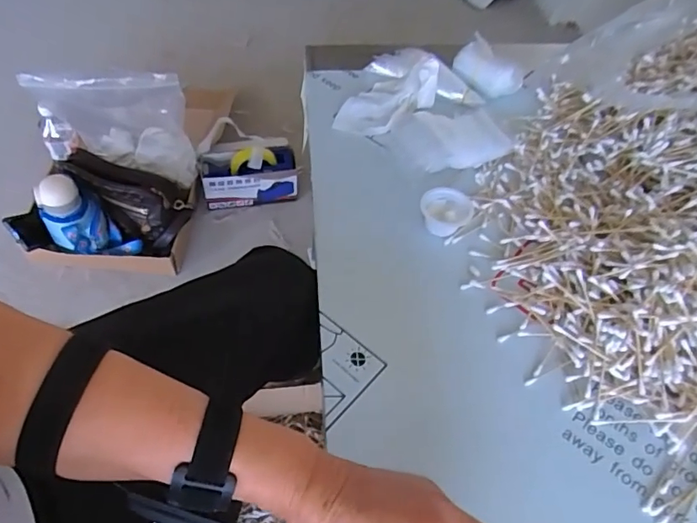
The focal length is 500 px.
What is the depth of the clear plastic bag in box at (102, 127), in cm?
100.5
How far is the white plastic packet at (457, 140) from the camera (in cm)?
60.4
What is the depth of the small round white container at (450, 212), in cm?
53.9
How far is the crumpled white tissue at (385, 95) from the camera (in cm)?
62.5
